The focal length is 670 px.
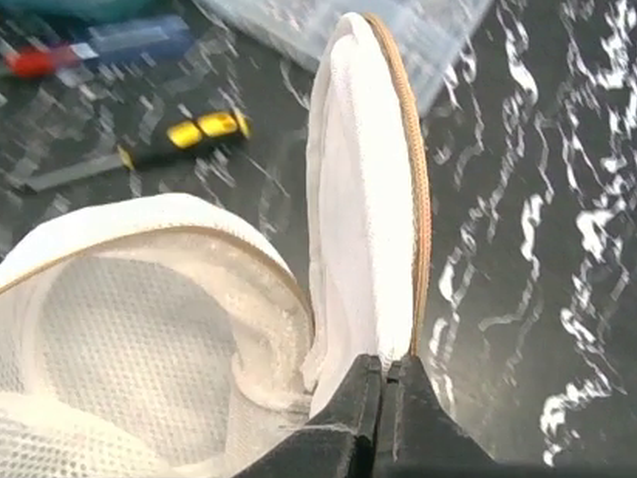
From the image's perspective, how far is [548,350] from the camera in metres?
0.485

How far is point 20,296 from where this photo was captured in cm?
28.1

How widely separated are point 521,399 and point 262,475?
43.2 cm

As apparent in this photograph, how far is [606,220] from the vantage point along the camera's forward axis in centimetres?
51.8

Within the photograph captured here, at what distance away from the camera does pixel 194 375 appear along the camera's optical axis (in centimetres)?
28.6

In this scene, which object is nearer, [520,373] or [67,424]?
[67,424]

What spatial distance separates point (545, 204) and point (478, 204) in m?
0.056

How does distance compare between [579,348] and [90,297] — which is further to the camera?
[579,348]

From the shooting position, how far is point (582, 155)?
53.1 centimetres

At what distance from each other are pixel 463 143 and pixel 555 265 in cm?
12.0

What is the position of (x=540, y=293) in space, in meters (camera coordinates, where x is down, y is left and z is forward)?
(0.041, -0.171, 0.496)

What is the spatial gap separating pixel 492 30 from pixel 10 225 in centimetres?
39.0

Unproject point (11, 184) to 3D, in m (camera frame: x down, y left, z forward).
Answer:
(-0.035, 0.201, 0.486)

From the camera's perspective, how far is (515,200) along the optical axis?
51.5 cm

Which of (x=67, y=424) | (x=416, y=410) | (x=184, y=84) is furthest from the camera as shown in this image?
(x=184, y=84)

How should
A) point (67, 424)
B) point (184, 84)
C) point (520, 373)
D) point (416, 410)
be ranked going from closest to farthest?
1. point (416, 410)
2. point (67, 424)
3. point (520, 373)
4. point (184, 84)

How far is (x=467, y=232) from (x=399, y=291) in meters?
0.364

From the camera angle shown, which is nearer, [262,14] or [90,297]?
[90,297]

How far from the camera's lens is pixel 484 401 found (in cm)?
47.0

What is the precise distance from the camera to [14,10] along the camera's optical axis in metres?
0.506

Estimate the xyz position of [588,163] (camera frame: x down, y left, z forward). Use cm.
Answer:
(-6.3, -22.2, 53.0)

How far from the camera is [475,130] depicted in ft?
1.732

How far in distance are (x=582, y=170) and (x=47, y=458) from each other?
43.1 cm
